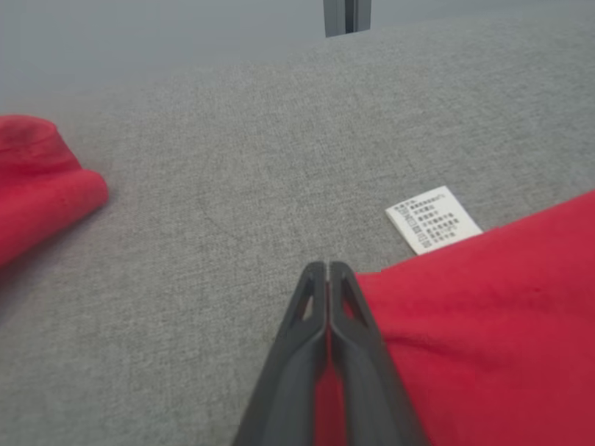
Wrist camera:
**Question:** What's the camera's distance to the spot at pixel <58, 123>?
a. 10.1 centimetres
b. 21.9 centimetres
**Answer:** b

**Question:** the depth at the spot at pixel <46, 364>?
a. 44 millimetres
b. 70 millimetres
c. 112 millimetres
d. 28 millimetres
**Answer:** c

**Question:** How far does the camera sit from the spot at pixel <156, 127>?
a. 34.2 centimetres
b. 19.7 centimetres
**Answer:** b

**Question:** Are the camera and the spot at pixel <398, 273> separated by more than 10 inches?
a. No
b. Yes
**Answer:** a

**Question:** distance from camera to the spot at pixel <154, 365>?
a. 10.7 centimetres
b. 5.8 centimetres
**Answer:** a

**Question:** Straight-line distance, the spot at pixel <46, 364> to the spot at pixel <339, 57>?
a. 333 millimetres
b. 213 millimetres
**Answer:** b

